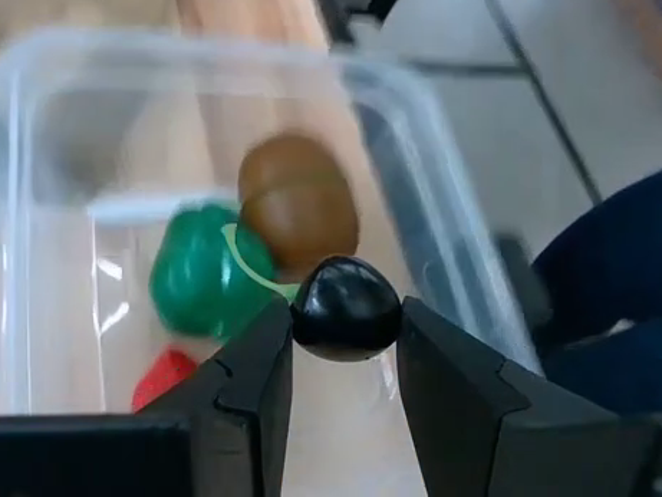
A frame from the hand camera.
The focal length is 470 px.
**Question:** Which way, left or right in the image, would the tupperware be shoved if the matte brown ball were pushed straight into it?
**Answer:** left

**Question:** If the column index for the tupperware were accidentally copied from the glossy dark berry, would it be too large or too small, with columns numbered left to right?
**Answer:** too large

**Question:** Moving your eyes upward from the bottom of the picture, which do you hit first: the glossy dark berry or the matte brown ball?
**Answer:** the glossy dark berry

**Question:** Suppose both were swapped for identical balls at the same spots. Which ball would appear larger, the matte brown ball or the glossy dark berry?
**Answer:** the glossy dark berry

